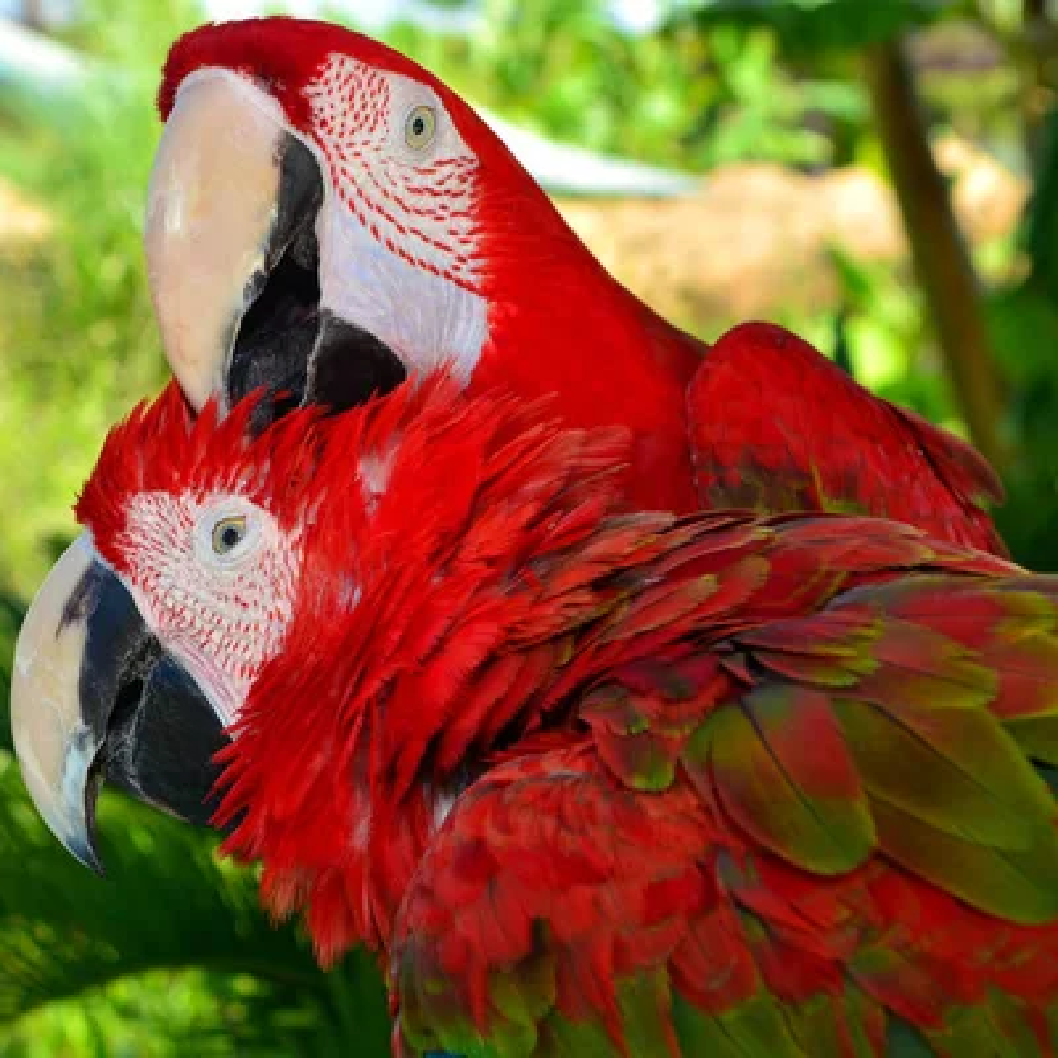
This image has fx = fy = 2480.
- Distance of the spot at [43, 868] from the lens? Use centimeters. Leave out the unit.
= 66.0
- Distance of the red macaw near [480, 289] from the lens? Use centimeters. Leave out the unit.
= 60.8
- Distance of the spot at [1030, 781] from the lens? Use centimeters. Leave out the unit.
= 46.0
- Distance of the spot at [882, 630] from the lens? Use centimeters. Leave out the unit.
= 47.9
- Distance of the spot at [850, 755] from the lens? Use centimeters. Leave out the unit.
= 46.7
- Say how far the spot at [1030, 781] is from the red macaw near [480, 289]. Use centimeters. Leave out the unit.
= 20.3
